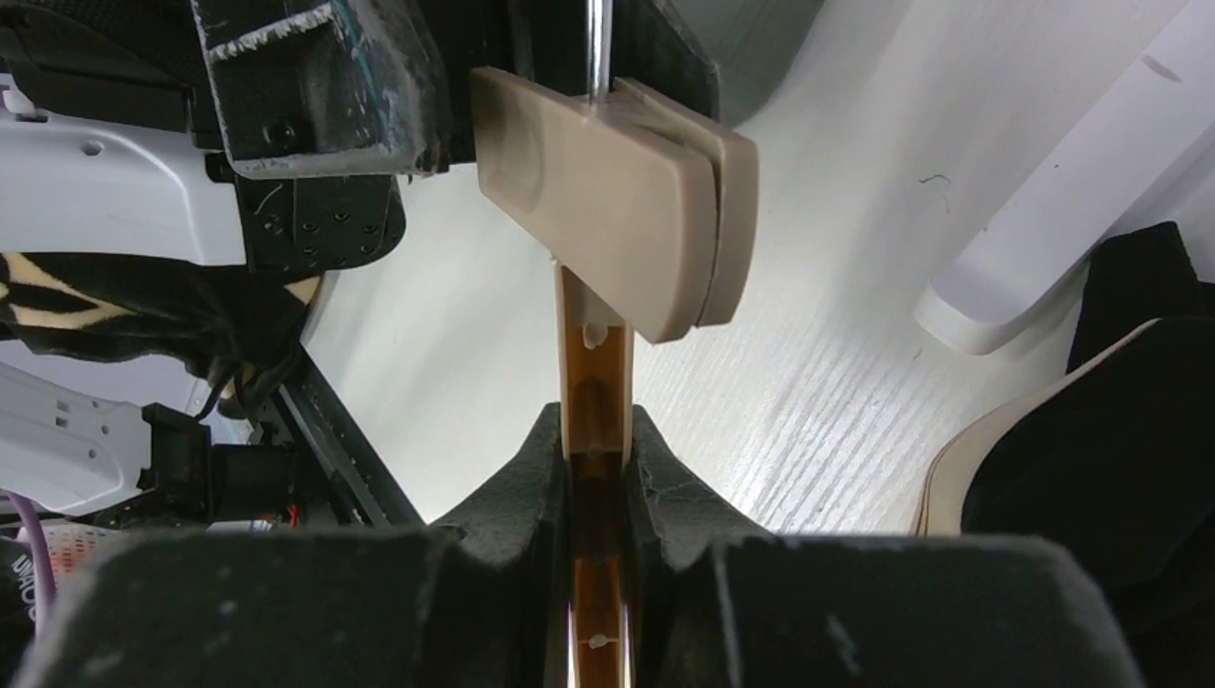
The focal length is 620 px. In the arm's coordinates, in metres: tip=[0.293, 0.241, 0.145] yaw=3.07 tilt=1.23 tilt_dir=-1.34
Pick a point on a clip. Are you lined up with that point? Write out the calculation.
Clip: pixel (616, 215)
Where the gripper would land if it went straight down: (812, 448)
Error right in the picture ~ 0.056 m, after correcting for the viewing angle (in raw pixels, the point is left of the landing spot)
Error up in the picture ~ 0.012 m
Picture right, in the arm's axes = (cos(yaw), sin(yaw)) = (cos(3.07), sin(3.07)) = (-0.997, 0.072)
Picture up, in the arm's axes = (-sin(yaw), cos(yaw)) = (-0.072, -0.997)
Move = error right * picture right + error up * picture up = 0.056 * (-0.997, 0.072) + 0.012 * (-0.072, -0.997) = (-0.057, -0.008) m
Target = tip + move = (0.293, 0.241) + (-0.057, -0.008) = (0.236, 0.233) m
Distance to move = sqrt((-0.057)**2 + (-0.008)**2) = 0.058 m
Lined up (within 0.02 m)? 0.058 >= 0.02, so no
